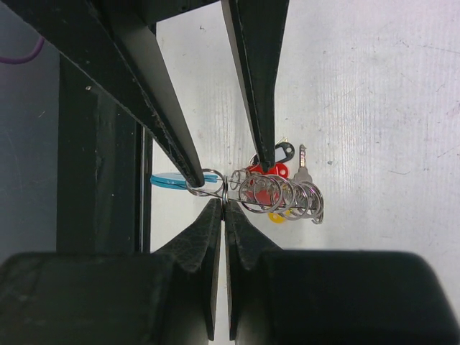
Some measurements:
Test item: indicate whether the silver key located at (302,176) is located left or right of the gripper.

For the silver key located at (302,176), it's right.

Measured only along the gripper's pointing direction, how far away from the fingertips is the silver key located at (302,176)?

11.8 cm in the pointing direction.

